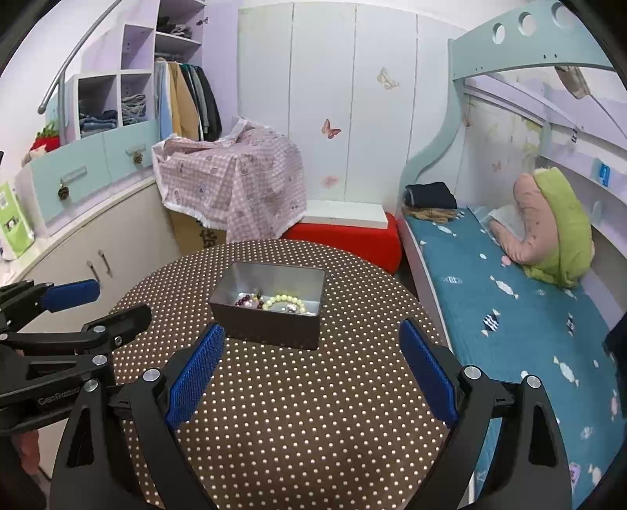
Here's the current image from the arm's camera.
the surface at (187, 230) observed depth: 111 centimeters.
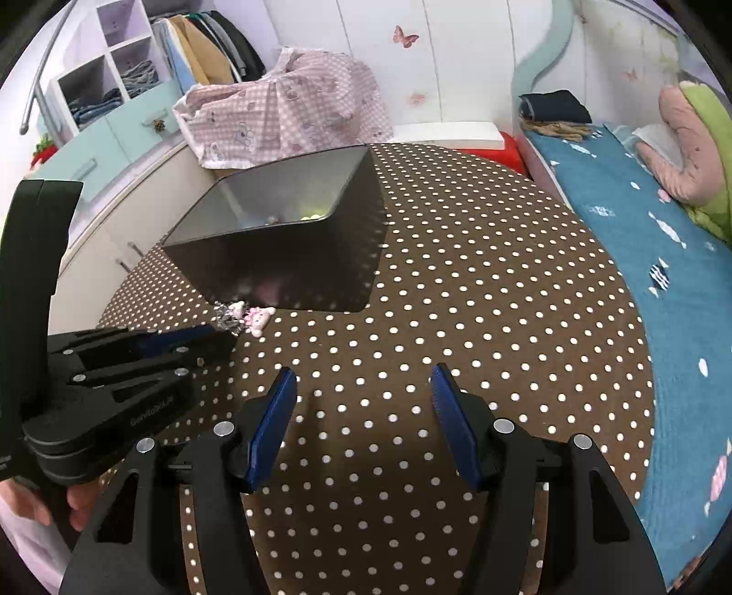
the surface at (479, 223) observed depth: 20 centimeters.
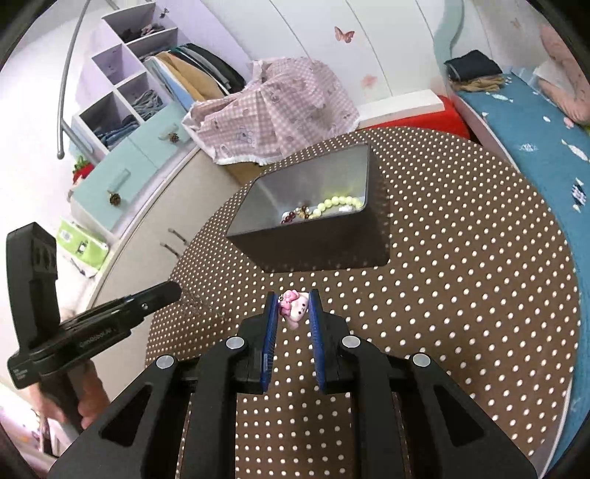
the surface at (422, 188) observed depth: 21 centimeters.
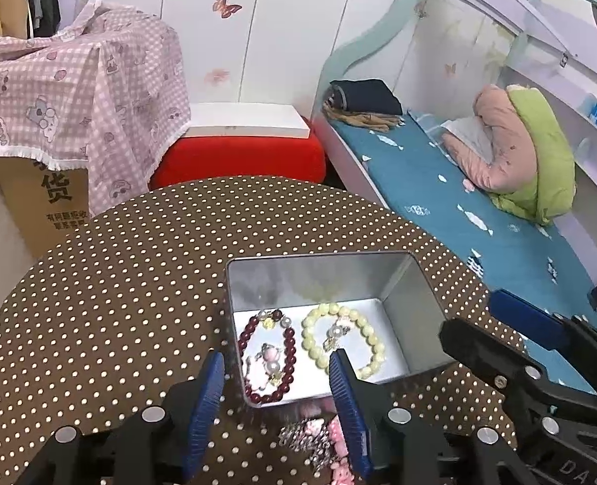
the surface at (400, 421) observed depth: 7 centimeters.
